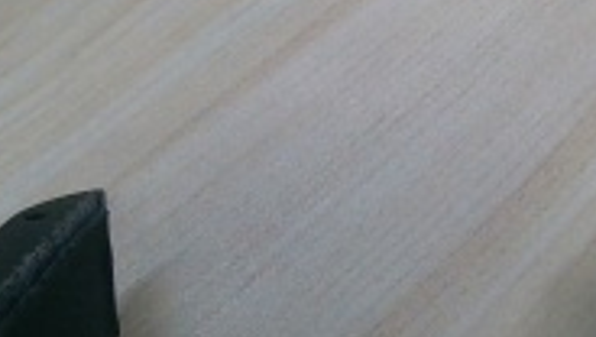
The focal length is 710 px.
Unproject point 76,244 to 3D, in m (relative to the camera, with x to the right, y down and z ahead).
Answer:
(-0.025, 0.009, 0.081)

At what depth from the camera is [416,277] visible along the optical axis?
110 mm

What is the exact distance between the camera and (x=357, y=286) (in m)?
0.110

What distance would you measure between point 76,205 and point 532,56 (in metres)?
0.087

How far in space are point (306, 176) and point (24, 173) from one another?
0.048 meters

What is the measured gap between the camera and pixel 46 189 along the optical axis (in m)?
0.121

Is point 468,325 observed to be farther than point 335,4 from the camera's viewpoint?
No

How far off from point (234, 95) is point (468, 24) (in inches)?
1.83

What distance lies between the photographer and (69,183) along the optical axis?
121 mm

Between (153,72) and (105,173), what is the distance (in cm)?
2.2

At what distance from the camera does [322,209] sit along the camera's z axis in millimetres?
117

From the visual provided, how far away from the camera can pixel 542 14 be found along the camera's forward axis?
0.441 feet

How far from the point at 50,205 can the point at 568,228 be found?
0.079m

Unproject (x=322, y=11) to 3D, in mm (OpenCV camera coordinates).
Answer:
(5, -30, 137)

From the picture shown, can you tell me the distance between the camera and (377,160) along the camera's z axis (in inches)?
4.75

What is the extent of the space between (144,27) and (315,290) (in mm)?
62

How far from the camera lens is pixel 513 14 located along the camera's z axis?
0.442 feet

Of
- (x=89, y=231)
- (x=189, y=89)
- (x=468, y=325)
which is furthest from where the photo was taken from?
(x=189, y=89)

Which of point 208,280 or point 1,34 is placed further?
point 1,34

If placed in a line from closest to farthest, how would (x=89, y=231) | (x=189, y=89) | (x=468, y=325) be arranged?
(x=89, y=231) → (x=468, y=325) → (x=189, y=89)

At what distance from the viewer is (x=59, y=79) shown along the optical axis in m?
0.132

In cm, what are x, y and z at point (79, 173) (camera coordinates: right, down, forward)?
(-3.7, 0.1, 12.2)

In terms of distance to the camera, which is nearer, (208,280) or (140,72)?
(208,280)
